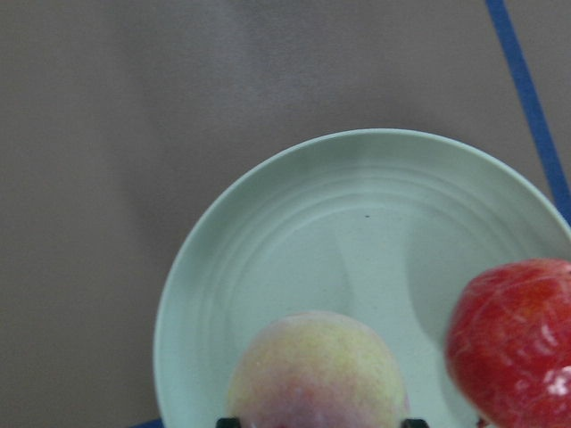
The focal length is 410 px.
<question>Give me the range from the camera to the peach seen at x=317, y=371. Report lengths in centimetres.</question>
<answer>15.6 centimetres</answer>
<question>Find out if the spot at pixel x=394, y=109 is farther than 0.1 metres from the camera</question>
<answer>yep</answer>
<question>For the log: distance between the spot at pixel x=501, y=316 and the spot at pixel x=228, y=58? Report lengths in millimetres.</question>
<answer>205 millimetres</answer>
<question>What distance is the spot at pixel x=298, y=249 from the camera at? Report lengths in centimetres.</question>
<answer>23.4 centimetres</answer>
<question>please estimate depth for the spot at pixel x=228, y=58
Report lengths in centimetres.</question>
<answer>25.5 centimetres</answer>
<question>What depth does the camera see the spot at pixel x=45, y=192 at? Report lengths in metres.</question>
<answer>0.259 metres</answer>
